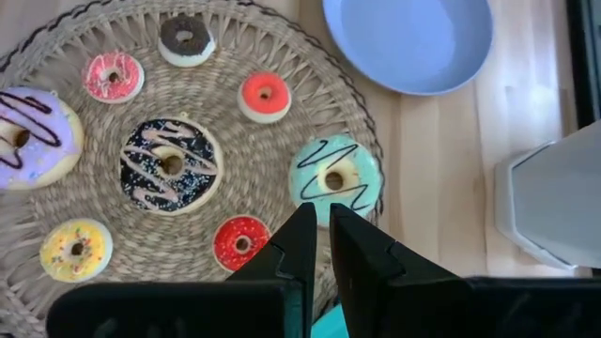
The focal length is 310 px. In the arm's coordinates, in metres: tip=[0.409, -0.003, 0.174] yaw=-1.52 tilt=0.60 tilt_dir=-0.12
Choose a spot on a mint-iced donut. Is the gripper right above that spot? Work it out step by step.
Mint-iced donut: pixel (335, 181)
Where the gripper would land: (287, 231)
Error right in the image ~ 0.044 m
Error up in the image ~ 0.046 m
Image right, in the arm's axes = (cos(yaw), sin(yaw)) = (cos(-1.52), sin(-1.52)) = (0.051, -0.999)
Image up, in the arm's axes = (-sin(yaw), cos(yaw)) = (0.999, 0.051)
Move = error right * image right + error up * image up = 0.044 * (0.051, -0.999) + 0.046 * (0.999, 0.051) = (0.048, -0.042) m
Goal = tip + move = (0.409, -0.003) + (0.048, -0.042) = (0.457, -0.045) m
Length of the move = sqrt(0.048**2 + (-0.042)**2) = 0.064 m
Lined up (within 0.02 m)? 0.064 >= 0.02, so no
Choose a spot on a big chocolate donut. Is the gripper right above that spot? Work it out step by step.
Big chocolate donut: pixel (170, 166)
Where the gripper would land: (287, 231)
Error right in the image ~ -0.101 m
Error up in the image ~ 0.051 m
Image right, in the arm's axes = (cos(yaw), sin(yaw)) = (cos(-1.52), sin(-1.52)) = (0.051, -0.999)
Image up, in the arm's axes = (-sin(yaw), cos(yaw)) = (0.999, 0.051)
Move = error right * image right + error up * image up = -0.101 * (0.051, -0.999) + 0.051 * (0.999, 0.051) = (0.046, 0.104) m
Goal = tip + move = (0.409, -0.003) + (0.046, 0.104) = (0.455, 0.101) m
Length of the move = sqrt(0.046**2 + 0.104**2) = 0.114 m
Lined up (within 0.02 m)? 0.114 >= 0.02, so no
